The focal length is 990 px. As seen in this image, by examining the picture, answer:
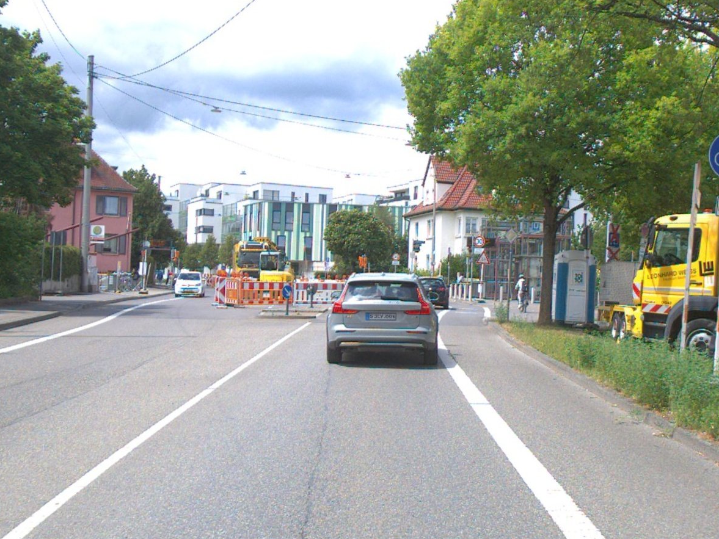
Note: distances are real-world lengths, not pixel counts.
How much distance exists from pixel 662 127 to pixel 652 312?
39.2 ft

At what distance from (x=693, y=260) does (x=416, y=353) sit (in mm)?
4548

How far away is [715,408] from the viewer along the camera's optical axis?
29.7 ft

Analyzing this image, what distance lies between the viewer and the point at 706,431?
904 centimetres

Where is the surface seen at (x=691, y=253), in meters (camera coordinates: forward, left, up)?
(14.74, -4.98, 0.22)

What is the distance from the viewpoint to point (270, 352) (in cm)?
1823

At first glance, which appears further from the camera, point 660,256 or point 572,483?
point 660,256

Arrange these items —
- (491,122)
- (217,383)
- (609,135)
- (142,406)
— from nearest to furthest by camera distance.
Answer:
(142,406)
(217,383)
(491,122)
(609,135)

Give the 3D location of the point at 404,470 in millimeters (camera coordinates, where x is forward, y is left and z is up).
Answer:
(7601, -343, -1478)

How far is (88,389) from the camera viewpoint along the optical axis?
1265 centimetres

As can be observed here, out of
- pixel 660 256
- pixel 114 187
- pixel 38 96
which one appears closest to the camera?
pixel 660 256

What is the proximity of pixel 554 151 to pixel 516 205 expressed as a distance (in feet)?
22.5

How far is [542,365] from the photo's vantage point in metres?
16.4

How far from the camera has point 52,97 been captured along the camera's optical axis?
34.0m

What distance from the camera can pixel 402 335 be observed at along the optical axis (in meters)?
15.3

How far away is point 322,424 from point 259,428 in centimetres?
64

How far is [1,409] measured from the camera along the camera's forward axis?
10.8m

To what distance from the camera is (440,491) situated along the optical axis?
6.95m

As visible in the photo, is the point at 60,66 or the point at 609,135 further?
the point at 60,66

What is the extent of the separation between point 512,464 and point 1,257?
28823 millimetres

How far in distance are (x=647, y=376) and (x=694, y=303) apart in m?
4.30

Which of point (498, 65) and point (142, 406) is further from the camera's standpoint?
point (498, 65)

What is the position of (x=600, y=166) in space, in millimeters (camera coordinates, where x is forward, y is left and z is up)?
(29106, -7140, 2896)
